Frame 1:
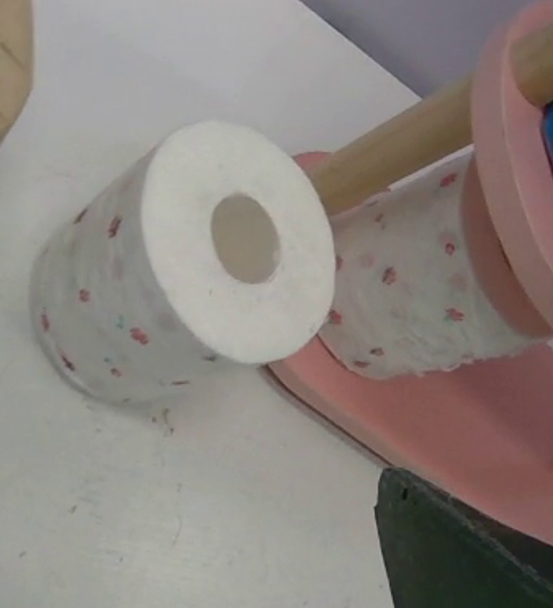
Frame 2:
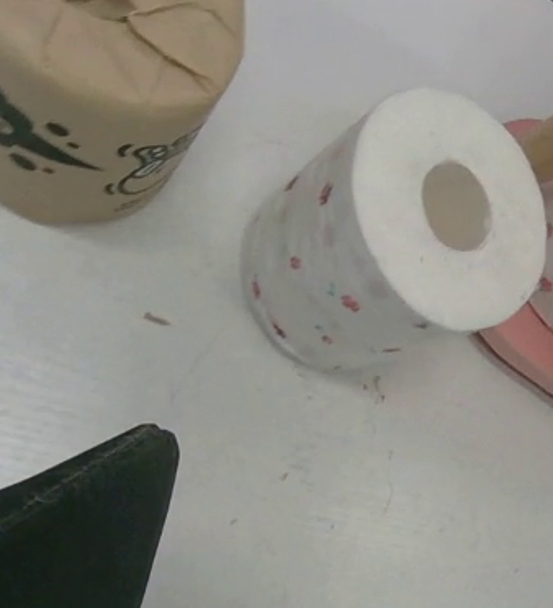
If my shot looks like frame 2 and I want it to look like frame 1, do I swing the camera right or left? right
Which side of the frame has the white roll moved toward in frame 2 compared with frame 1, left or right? right
